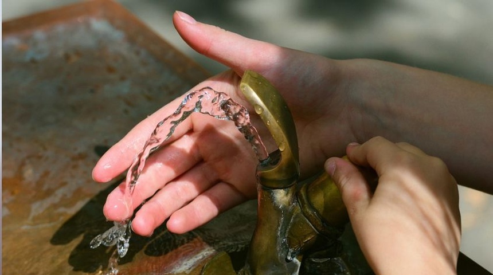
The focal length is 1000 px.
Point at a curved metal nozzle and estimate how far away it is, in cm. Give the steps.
Pixel: (276, 128)
Edges: (257, 73), (289, 185)
Apparent size = √((289 − 257)² + (185 − 73)²) = 116 px
Real size ≈ 6.6 cm
Depth = focal length × real size ÷ apparent size = 1000 × 6.6 ÷ 116 = 56.9 cm
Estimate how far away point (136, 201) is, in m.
0.675
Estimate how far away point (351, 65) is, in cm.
73.4
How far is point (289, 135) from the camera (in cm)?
56.7
